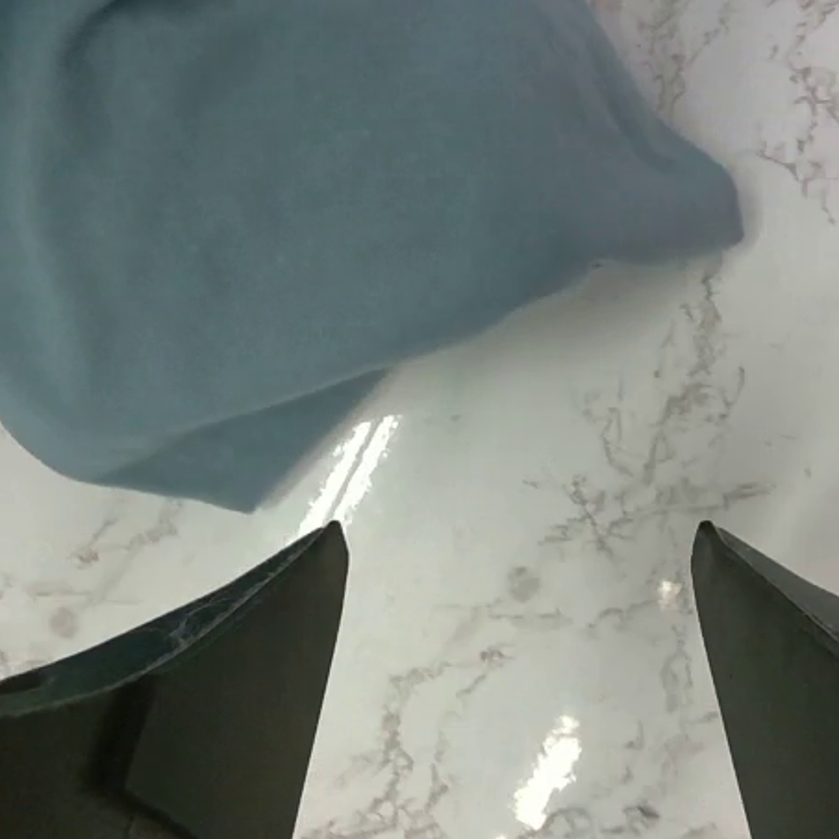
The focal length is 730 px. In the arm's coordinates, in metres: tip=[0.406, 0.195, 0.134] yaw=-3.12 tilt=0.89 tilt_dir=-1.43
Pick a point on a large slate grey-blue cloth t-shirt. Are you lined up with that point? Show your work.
Large slate grey-blue cloth t-shirt: pixel (219, 208)
Spot straight below the gripper: (564, 508)
Gap right in the picture ≈ -0.089 m
Gap up in the picture ≈ 0.088 m
Picture right, in the arm's axes = (cos(yaw), sin(yaw)) = (cos(-3.12), sin(-3.12)) = (-1.000, -0.022)
Picture up, in the arm's axes = (-sin(yaw), cos(yaw)) = (0.022, -1.000)
Move = gap right × picture right + gap up × picture up = -0.089 × (-1.000, -0.022) + 0.088 × (0.022, -1.000) = (0.091, -0.086) m
New position = tip + move = (0.406, 0.195) + (0.091, -0.086) = (0.497, 0.109) m
Distance to move = √(0.091² + (-0.086)²) = 0.125 m
Lined up (within 0.02 m)? 0.125 ≥ 0.02, so no
